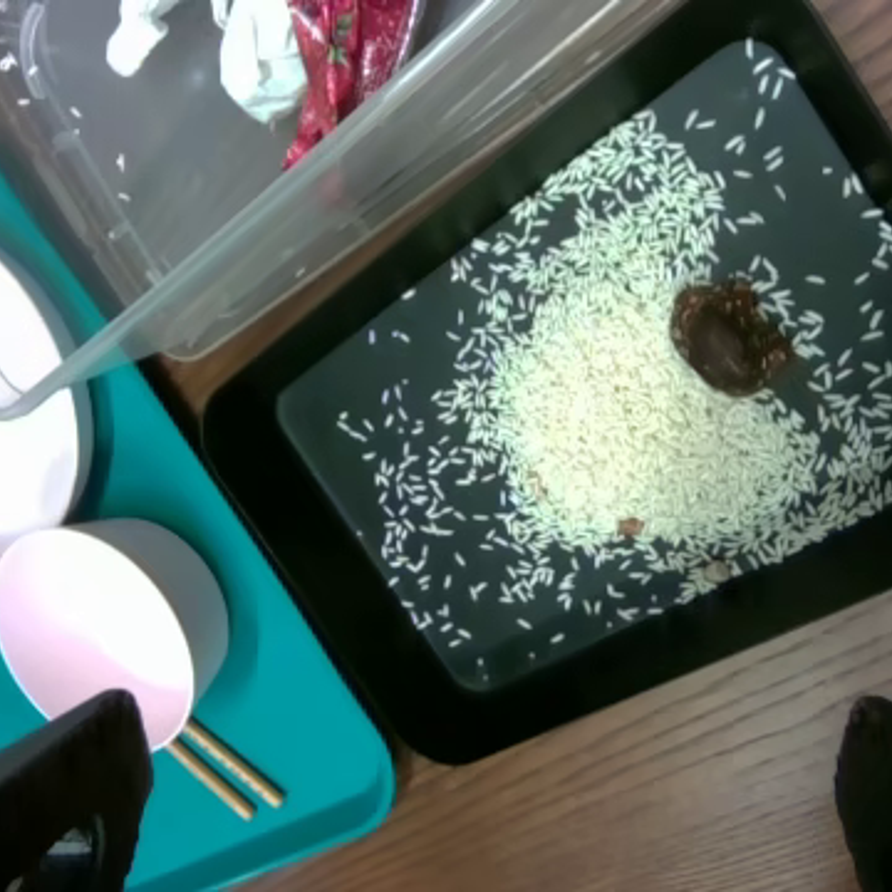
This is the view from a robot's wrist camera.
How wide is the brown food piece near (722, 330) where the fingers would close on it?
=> Looks like 41 mm.
